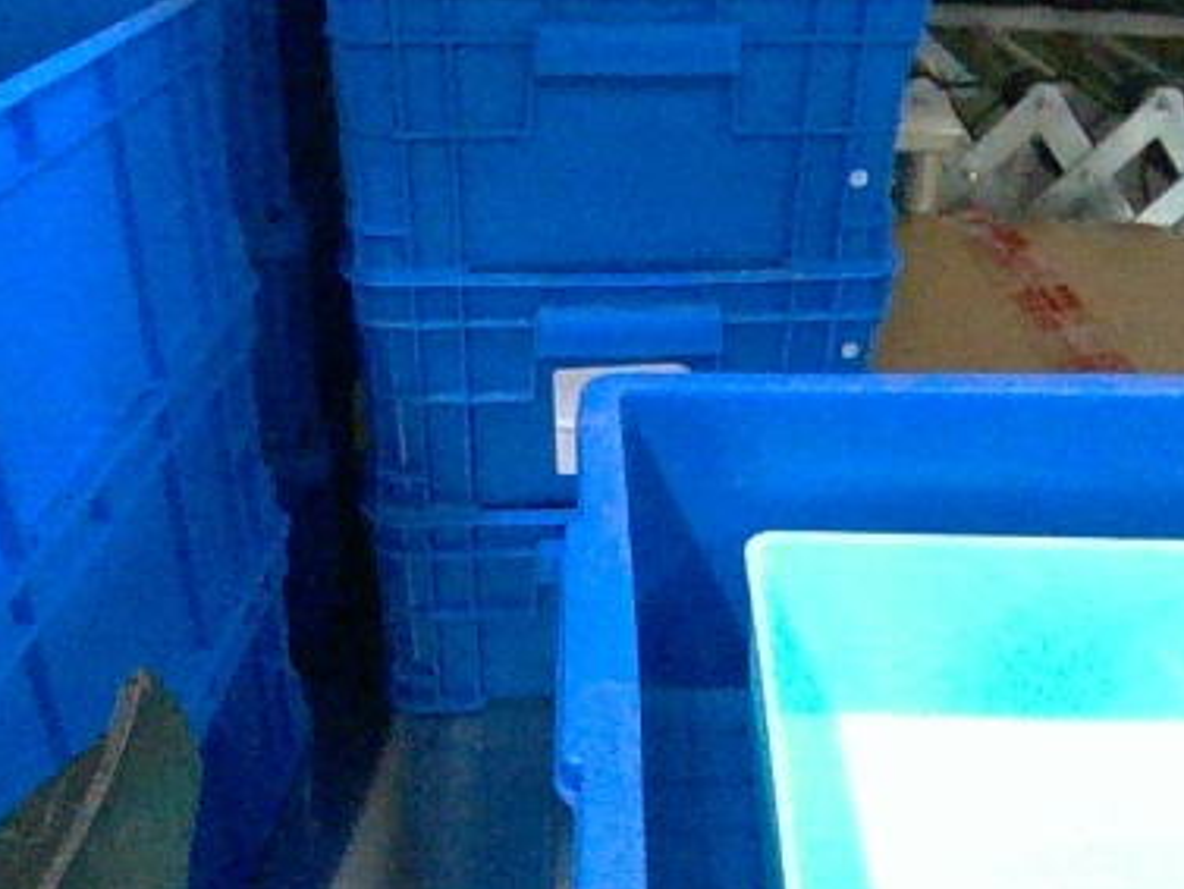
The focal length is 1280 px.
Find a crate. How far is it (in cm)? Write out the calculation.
Position in the image: (532, 124)
Endpoints: (337, 80), (902, 80)
Size in pixels = 902 - 337 = 565 px
Real size ≈ 29.3 cm
Distance from the camera = focal length · real size / size in pixels = 1280 · 29.3 / 565 = 66.4 cm
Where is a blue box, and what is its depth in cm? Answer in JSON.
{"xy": [469, 579], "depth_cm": 79.4}
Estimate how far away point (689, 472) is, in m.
0.567
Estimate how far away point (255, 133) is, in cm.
69.0
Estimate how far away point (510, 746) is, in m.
0.819
